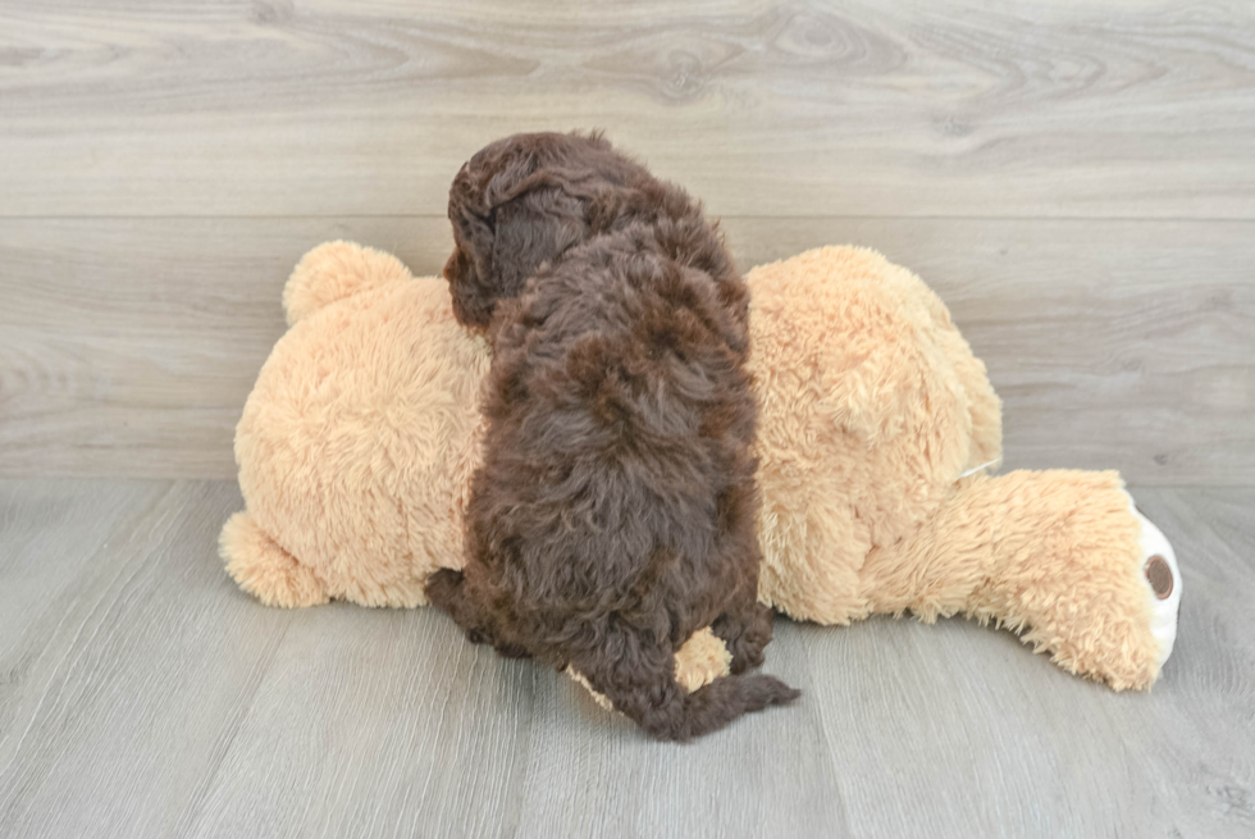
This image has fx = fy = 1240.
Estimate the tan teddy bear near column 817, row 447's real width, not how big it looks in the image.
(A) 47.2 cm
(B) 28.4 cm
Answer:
B
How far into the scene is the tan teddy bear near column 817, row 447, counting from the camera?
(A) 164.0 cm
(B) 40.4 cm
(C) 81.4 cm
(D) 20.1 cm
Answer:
C
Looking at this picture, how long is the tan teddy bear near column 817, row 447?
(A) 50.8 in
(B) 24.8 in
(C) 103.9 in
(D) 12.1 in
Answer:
B
